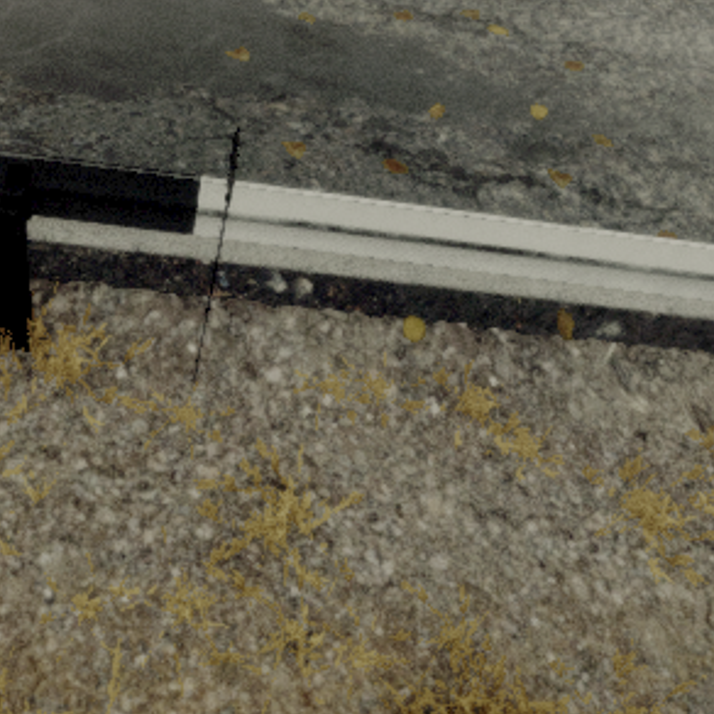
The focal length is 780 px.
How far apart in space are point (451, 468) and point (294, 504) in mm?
820

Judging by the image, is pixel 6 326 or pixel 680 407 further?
pixel 680 407

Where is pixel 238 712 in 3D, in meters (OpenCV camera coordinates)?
(-0.45, 1.28, 2.84)

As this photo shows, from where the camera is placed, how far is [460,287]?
14.0ft

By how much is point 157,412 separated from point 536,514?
5.80 feet

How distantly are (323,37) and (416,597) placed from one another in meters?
3.70

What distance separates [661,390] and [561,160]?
159cm

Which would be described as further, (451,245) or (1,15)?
(1,15)

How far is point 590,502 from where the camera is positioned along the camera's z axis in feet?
12.6

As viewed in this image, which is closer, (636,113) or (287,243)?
(287,243)

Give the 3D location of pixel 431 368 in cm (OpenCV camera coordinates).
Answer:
(34, 5, 404)

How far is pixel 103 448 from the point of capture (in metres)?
3.28

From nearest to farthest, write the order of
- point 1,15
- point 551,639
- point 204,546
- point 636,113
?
point 204,546 < point 551,639 < point 1,15 < point 636,113

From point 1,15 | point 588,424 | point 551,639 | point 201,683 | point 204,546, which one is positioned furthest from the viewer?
point 1,15

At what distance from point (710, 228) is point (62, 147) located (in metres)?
3.83

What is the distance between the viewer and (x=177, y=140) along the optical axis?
430cm

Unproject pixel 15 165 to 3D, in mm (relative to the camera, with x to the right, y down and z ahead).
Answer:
(-1350, -758, 2877)

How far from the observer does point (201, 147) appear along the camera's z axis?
4.32 m

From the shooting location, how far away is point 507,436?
3.95 meters

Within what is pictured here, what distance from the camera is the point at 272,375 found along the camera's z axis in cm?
375

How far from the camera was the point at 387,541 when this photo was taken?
11.2ft

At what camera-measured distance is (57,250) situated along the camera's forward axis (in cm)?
369

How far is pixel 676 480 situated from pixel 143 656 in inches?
104
